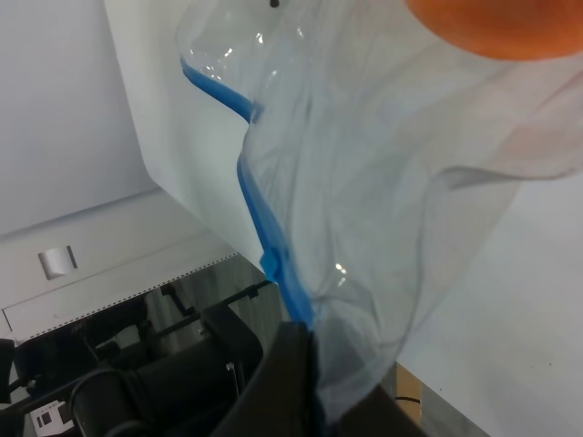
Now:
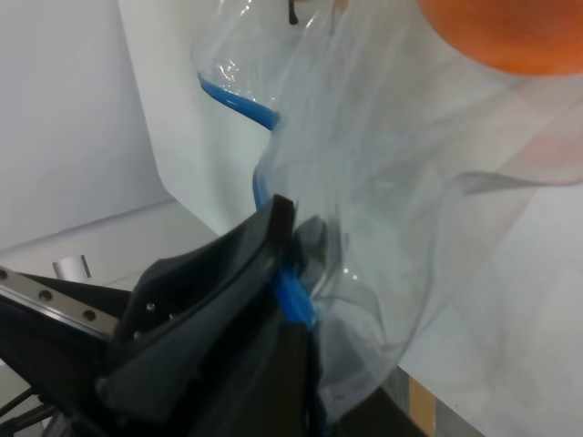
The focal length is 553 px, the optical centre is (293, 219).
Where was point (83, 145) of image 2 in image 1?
[66, 134]
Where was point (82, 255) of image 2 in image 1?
[68, 245]
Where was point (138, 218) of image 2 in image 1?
[124, 208]
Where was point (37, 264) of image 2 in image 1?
[23, 255]
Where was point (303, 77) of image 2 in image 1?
[287, 66]
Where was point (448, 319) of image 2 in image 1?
[433, 305]
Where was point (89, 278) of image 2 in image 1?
[76, 268]
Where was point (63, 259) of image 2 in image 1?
[48, 249]
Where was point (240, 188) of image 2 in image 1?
[225, 178]
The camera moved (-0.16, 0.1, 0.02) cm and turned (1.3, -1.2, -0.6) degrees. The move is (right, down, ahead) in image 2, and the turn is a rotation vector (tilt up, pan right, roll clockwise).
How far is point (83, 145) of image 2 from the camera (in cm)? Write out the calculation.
Same point in image 1: (66, 134)
Lens distortion: small
Without the rotation = (66, 134) rotated by (-1.3, 1.2, 0.6) degrees = (81, 145)
Parallax in x = 81 - 83 = -2 px, too small to triangulate
Depth: about 81.9 cm
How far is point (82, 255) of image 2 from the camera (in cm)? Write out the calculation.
Same point in image 1: (68, 245)
Lens distortion: small
Without the rotation = (68, 245) rotated by (-1.3, 1.2, 0.6) degrees = (81, 255)
Parallax in x = 81 - 82 = -1 px, too small to triangulate
Depth: about 130.4 cm
